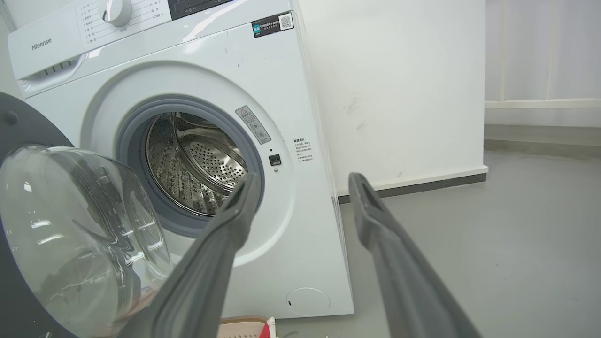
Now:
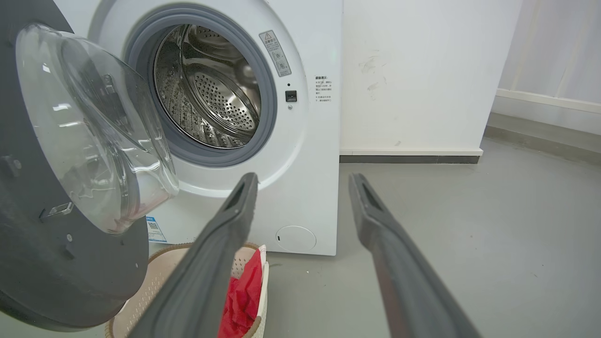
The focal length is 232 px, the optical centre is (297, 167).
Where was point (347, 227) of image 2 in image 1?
[362, 276]
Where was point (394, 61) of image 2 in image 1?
[376, 99]
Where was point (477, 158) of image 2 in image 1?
[484, 176]
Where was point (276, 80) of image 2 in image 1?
[258, 147]
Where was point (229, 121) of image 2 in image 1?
[227, 182]
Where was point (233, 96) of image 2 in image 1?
[227, 157]
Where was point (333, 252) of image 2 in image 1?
[351, 310]
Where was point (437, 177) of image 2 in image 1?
[447, 202]
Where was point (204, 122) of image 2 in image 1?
[203, 187]
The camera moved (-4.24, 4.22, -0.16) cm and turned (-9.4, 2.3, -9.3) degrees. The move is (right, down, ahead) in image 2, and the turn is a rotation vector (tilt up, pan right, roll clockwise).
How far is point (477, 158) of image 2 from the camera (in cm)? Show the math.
Same point in image 1: (484, 176)
Lens distortion: small
Without the rotation = (484, 176) rotated by (9.4, -2.3, 9.3) degrees = (468, 167)
Disparity in x = 468 - 477 = -9 px, too small to triangulate
Depth ~ 107.5 cm
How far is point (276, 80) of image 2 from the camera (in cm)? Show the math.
Same point in image 1: (258, 147)
Lens distortion: small
Without the rotation = (258, 147) rotated by (9.4, -2.3, 9.3) degrees = (254, 100)
Disparity in x = 254 - 276 = -22 px
Pixels from centre = 254 - 297 = -43 px
Depth = (focal length * move right - pixels from centre * move ahead) / disparity = (232 * (-4.24) - (-43) * (-0.16)) / (-22) = (-983.68 - 6.88) / (-22) = -990.56 / (-22) = 45.0 cm
